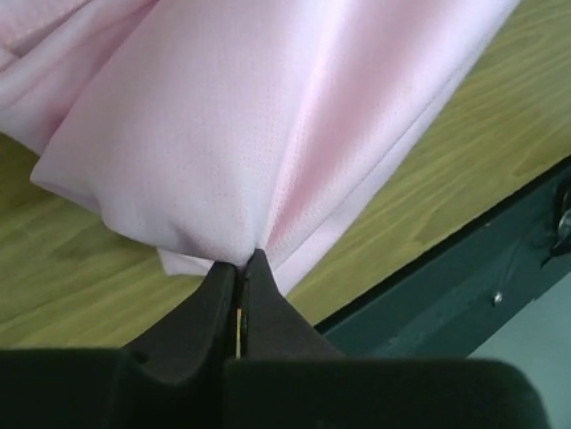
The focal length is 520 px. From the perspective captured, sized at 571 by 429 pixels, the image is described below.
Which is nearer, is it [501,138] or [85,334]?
[85,334]

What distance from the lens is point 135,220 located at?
0.465 feet

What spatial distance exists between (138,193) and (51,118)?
0.042 metres

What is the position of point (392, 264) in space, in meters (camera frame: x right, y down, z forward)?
(0.066, 0.030, 0.324)

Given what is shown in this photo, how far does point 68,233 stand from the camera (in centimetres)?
18.4

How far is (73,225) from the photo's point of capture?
7.23 inches

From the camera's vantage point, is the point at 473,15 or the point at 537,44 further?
the point at 537,44

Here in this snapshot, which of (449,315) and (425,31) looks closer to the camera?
(425,31)

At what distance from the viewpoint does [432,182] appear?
1.044 feet

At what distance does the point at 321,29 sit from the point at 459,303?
0.303 metres

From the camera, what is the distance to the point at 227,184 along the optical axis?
13.7 cm

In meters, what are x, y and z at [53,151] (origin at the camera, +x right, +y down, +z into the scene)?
(-0.067, -0.018, 0.145)

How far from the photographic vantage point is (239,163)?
5.41 inches

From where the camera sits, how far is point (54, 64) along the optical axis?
14.9 cm

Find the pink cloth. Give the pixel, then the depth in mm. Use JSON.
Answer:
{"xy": [301, 68], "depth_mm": 143}

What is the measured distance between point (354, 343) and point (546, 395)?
419 mm

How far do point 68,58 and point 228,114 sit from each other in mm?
56

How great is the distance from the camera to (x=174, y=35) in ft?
0.459
